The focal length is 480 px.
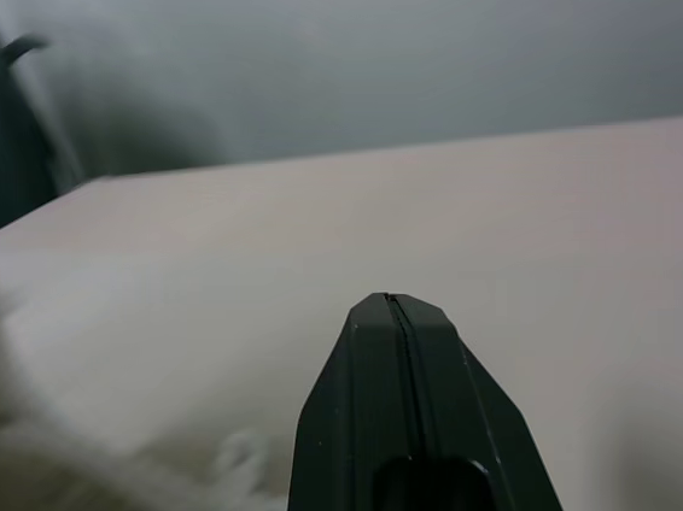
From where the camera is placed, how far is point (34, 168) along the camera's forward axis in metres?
0.815

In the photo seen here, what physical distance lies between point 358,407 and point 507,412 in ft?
0.067

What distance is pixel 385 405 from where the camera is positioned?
0.062 meters

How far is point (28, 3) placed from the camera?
0.837 meters

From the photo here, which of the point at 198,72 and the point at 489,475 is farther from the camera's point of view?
the point at 198,72

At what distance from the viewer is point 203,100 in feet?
2.654

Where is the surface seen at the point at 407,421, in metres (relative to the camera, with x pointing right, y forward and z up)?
(0.008, 0.061, -0.021)

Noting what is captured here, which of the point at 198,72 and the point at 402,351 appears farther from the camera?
the point at 198,72

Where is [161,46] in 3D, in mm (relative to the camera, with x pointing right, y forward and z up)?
(-299, 783, 348)

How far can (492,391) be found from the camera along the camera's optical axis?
66 mm

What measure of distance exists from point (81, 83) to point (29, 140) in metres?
0.153

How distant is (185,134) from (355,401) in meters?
0.869

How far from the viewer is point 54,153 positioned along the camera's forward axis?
2.782 feet

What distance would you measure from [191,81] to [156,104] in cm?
9.0

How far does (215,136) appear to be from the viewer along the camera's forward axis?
83.2 centimetres

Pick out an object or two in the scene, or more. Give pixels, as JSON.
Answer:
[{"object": "towel", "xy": [28, 488]}]

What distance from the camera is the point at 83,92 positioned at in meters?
0.891
